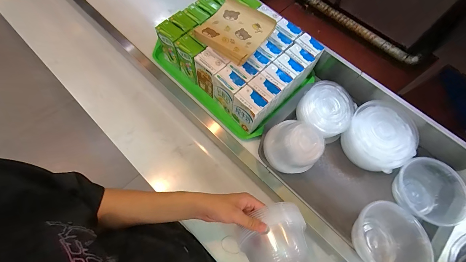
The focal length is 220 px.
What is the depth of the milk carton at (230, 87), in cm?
53.1
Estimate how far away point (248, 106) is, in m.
0.486
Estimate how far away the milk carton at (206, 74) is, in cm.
55.1
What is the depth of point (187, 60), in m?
0.547
